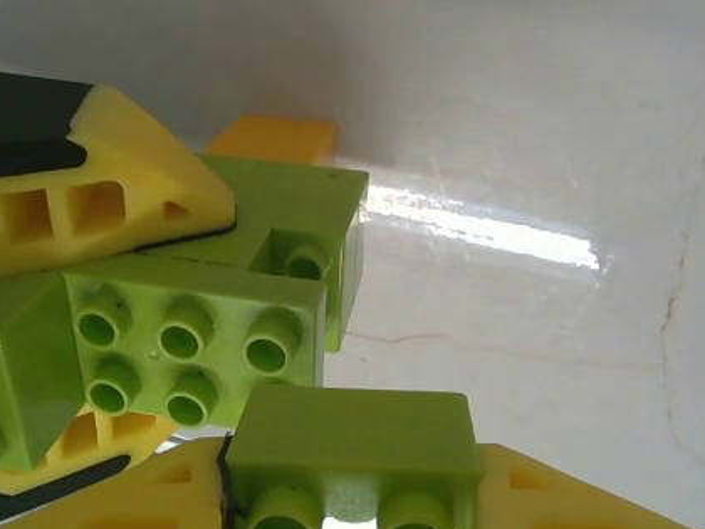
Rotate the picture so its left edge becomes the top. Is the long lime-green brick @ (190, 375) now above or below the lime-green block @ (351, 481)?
above
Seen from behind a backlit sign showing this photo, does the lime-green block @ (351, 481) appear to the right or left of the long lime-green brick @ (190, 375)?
left
